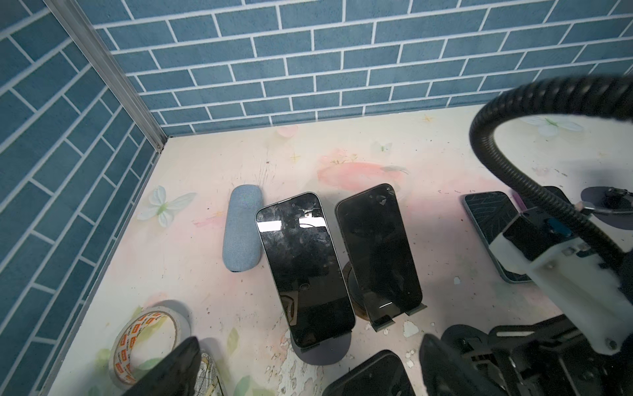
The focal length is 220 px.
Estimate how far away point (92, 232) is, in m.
0.43
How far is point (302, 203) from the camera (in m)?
0.23
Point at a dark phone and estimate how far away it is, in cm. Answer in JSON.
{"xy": [300, 252], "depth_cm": 23.3}
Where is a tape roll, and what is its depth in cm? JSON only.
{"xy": [119, 363], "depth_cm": 28.9}
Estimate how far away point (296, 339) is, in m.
0.23
